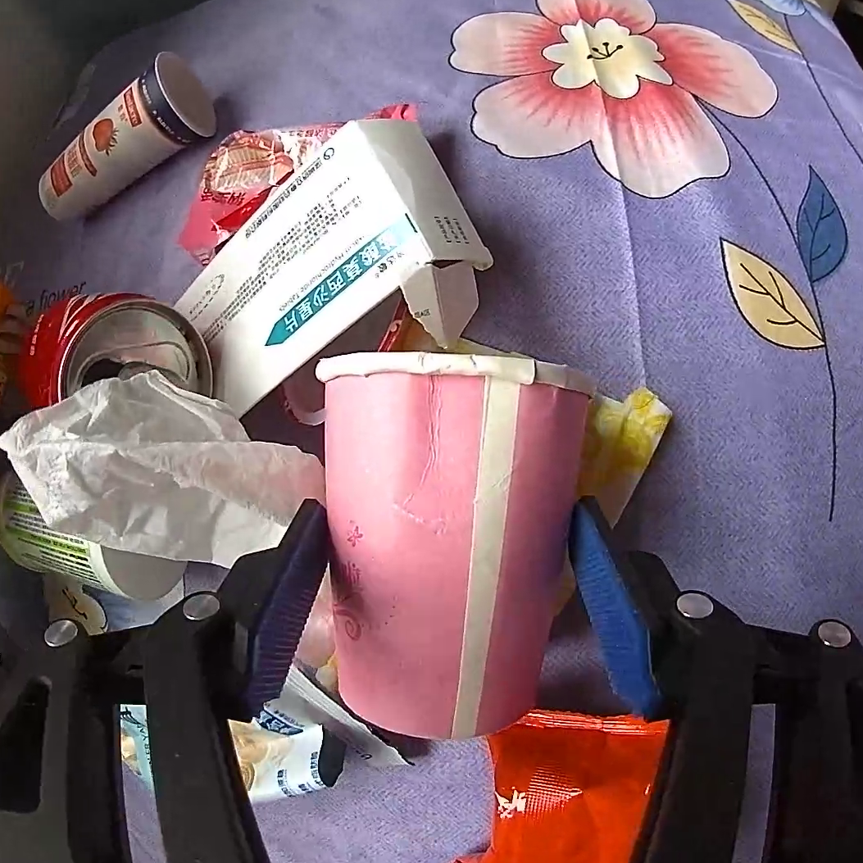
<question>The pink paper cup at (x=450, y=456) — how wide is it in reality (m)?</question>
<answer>Looks like 0.051 metres.</answer>
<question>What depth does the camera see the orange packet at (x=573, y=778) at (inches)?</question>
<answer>Looks like 4.0 inches.</answer>
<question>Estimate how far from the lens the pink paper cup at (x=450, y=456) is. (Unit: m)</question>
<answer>The pink paper cup at (x=450, y=456) sits about 0.096 metres away.</answer>
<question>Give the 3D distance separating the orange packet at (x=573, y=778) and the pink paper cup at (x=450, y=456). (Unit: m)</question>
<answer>Just about 0.098 metres.</answer>
